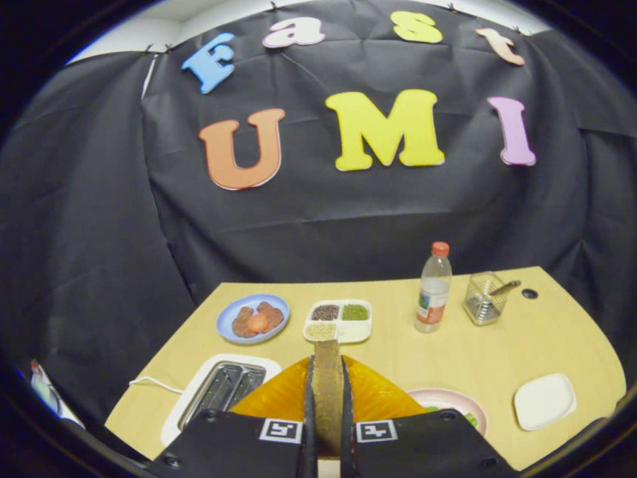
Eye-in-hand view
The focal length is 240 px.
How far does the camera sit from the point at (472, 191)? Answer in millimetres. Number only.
664

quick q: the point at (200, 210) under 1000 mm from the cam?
yep

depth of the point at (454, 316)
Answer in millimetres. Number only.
469

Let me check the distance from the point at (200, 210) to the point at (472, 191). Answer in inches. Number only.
37.7

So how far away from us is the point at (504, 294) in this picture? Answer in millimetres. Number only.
367

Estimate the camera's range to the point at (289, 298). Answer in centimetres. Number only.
66.2

